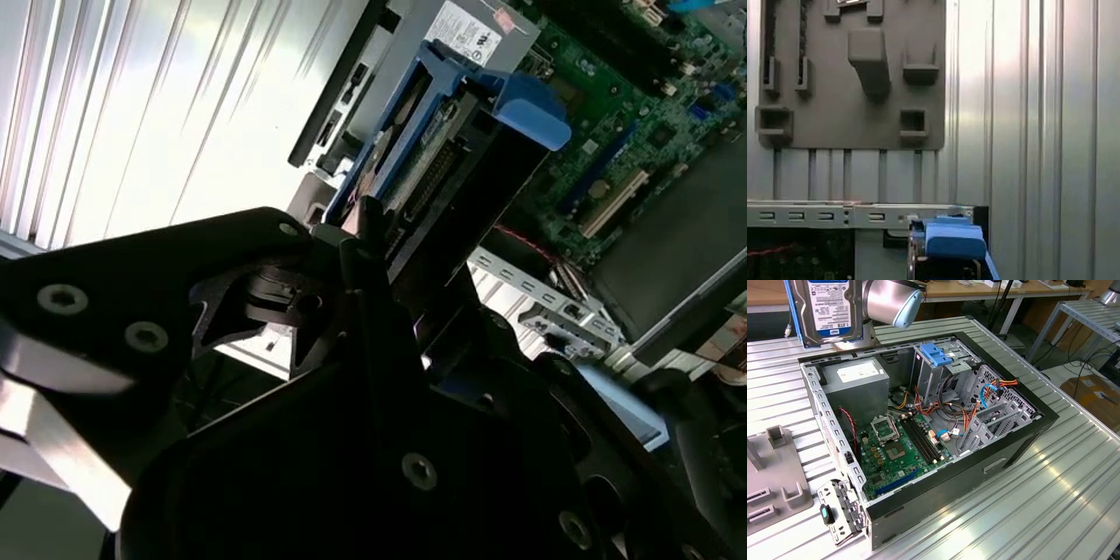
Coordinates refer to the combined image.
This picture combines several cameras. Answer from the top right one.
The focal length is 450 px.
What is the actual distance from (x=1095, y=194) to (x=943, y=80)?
0.711 ft

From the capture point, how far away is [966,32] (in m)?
0.534

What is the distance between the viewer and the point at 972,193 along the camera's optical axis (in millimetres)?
508

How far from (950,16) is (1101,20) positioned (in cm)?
17.4

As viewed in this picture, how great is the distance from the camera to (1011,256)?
50.0cm

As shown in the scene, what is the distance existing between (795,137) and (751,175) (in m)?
0.066

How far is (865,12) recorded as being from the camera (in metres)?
0.520

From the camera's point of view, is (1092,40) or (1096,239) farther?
(1092,40)

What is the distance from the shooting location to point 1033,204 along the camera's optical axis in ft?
1.671

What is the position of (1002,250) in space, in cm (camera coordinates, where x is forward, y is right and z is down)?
(50.0, 7.8, 12.5)

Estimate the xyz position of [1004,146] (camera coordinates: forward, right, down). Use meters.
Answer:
(0.517, 0.081, 0.009)

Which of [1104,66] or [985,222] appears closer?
[985,222]

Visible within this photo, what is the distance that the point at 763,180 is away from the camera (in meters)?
0.500

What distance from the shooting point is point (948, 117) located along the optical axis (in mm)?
519

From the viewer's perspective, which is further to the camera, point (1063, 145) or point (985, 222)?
point (1063, 145)

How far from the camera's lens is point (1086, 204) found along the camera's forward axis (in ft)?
1.680

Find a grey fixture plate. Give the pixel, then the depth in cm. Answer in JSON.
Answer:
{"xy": [850, 45], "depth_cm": 37.3}

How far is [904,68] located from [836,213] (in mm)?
202
